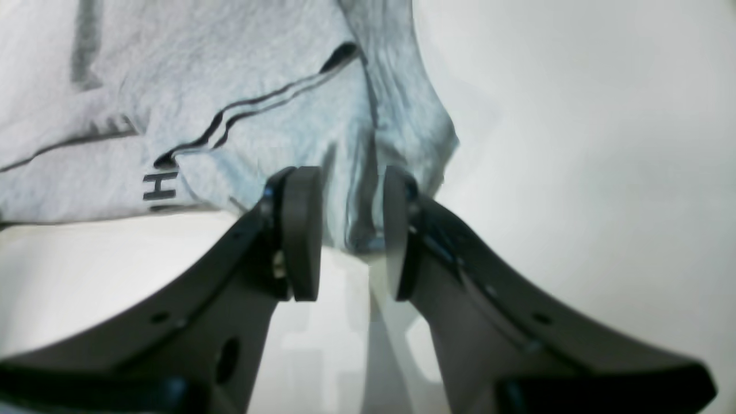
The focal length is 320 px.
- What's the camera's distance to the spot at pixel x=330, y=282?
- 189 millimeters.
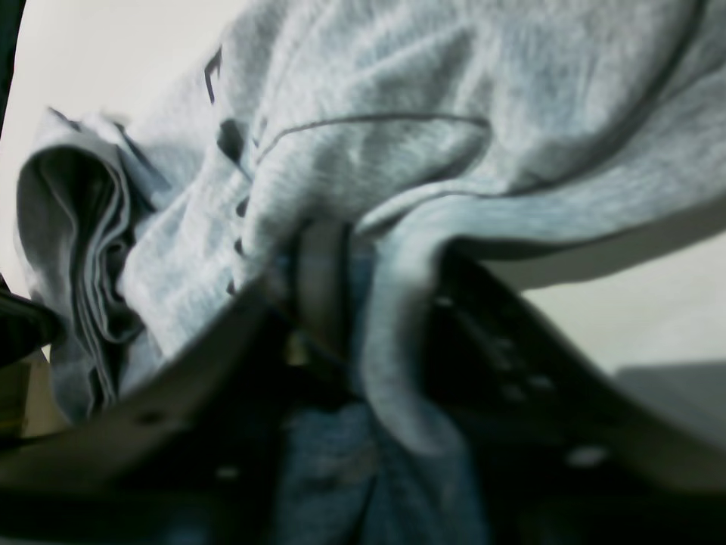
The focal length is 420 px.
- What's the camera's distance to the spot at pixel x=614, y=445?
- 49 millimeters.
